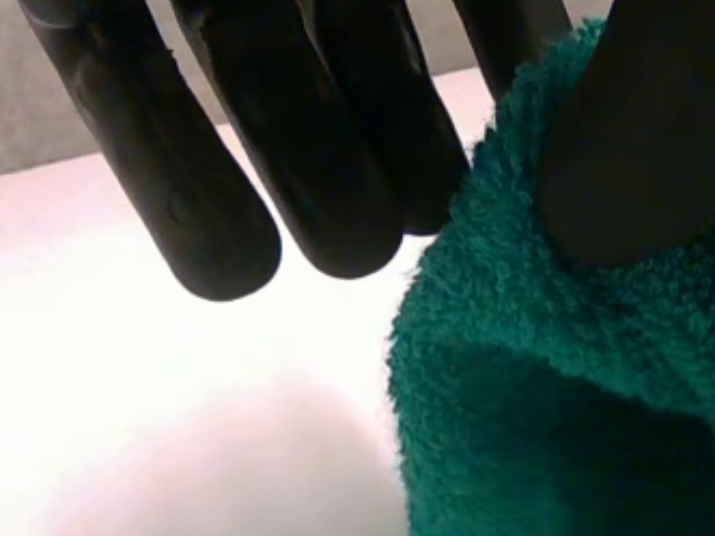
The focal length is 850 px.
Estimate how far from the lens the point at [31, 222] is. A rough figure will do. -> 56 centimeters
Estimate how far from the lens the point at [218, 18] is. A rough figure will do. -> 13 centimeters
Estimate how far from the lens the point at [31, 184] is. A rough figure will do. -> 61 centimeters
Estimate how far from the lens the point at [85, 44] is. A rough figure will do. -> 12 centimeters
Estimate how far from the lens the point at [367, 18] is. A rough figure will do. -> 14 centimeters
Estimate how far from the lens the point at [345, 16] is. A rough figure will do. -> 14 centimeters
